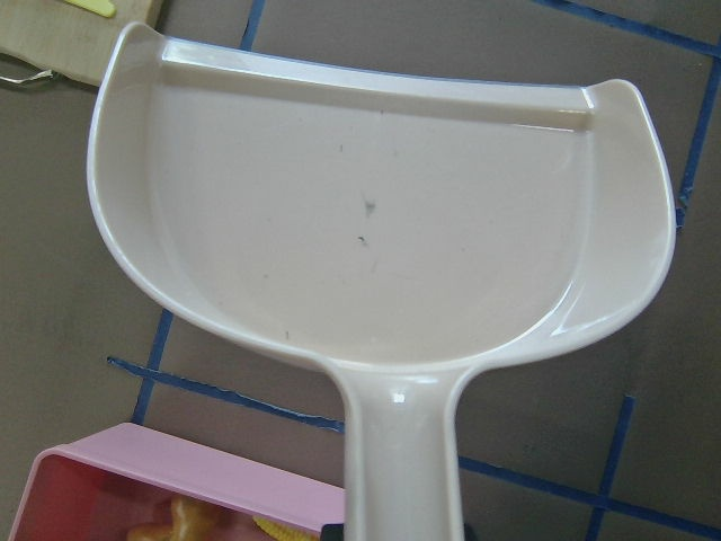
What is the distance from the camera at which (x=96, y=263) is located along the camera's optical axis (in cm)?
44.4

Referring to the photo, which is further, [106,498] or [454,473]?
[106,498]

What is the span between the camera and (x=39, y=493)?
356 millimetres

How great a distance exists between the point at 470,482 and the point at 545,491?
6.5 centimetres

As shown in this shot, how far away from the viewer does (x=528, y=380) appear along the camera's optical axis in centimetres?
44.5

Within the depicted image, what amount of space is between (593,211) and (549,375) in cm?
24.4

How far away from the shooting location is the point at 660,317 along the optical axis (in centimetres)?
44.7

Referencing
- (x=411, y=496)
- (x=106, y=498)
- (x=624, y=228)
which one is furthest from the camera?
(x=106, y=498)

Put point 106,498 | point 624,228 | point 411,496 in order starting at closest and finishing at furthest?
point 411,496, point 624,228, point 106,498

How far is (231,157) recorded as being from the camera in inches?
9.23

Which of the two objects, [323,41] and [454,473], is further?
[323,41]

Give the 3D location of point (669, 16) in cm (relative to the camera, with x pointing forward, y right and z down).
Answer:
(45.1, 26.7, -22.3)

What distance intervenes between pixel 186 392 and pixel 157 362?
36 millimetres

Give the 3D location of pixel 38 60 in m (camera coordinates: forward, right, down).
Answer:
(0.436, -0.270, -0.179)

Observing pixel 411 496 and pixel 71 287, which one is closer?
pixel 411 496

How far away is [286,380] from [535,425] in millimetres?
215

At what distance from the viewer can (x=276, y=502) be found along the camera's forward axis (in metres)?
0.372

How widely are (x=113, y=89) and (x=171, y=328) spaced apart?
0.267 m

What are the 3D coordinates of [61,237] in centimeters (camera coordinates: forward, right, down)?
(44.4, -25.4, -3.1)

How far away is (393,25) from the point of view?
1.467 ft

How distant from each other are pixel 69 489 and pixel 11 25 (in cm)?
37.9

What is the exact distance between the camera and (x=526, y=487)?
444 mm

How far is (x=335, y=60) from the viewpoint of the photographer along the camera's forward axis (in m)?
0.447
